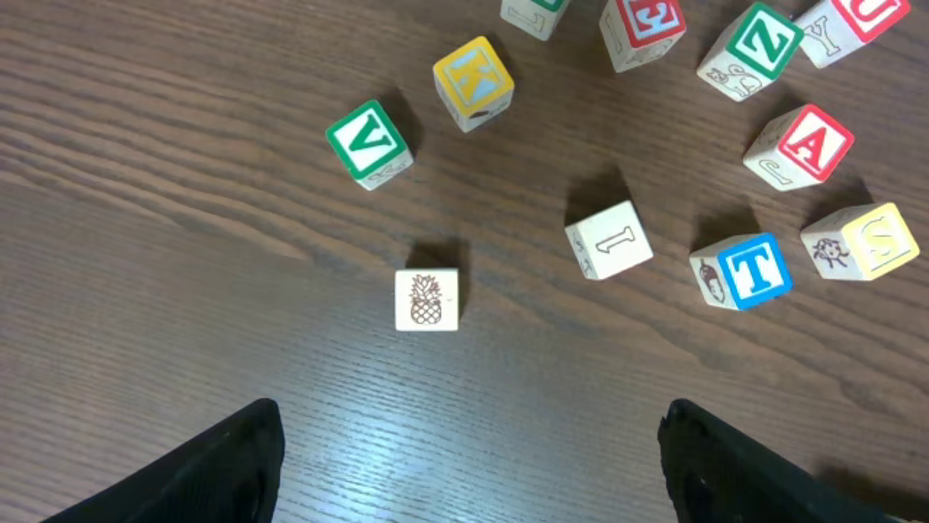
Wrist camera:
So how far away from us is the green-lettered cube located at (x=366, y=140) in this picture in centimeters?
22.8 centimetres
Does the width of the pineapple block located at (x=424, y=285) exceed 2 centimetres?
yes
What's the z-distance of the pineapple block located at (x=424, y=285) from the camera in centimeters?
22.8 centimetres
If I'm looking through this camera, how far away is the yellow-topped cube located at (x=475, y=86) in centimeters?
22.8 centimetres
